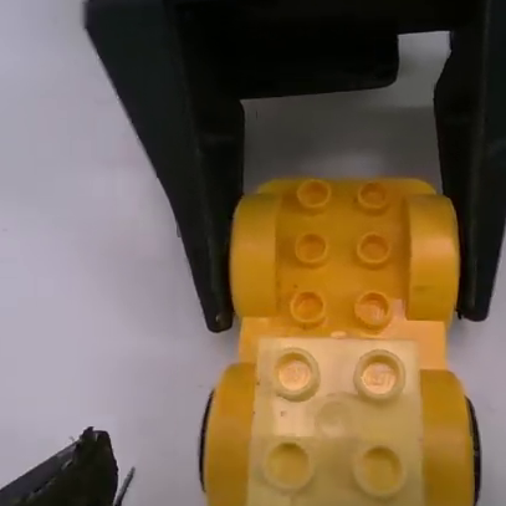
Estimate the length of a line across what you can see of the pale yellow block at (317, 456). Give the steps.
Real span ~ 3.3 cm
Endpoints: (250, 456), (422, 456)
Apparent span = 422 - 250 = 172 px
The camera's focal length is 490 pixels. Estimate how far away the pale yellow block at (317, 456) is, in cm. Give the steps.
Distance from the camera = focal length * real span / apparent span = 490 * 3.3 / 172 = 9.4 cm
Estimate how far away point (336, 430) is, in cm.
9.4
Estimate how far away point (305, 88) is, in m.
0.143
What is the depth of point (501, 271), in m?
0.147
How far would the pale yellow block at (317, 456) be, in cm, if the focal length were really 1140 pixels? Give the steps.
Distance from the camera = focal length * real span / apparent span = 1140 * 3.3 / 172 = 21.9 cm
